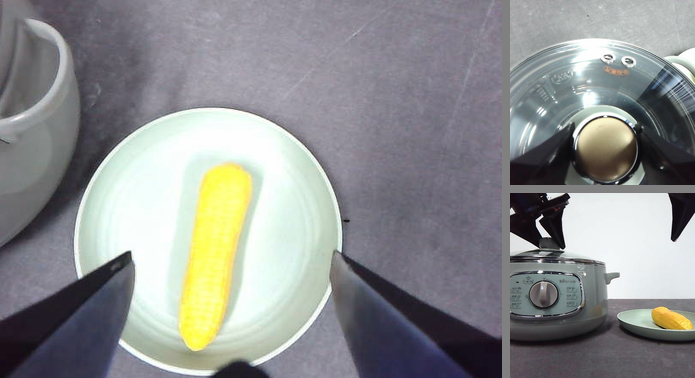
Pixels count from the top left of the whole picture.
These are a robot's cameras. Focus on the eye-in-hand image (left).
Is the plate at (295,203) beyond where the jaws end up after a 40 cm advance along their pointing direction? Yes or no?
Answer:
No.
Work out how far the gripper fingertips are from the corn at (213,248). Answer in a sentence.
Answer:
Measured at the fingertips, my distance to the corn at (213,248) is 14.3 cm.
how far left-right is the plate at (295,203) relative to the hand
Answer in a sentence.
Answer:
I need to move sideways to line up with the plate at (295,203), and the move is 5.2 cm to the right.
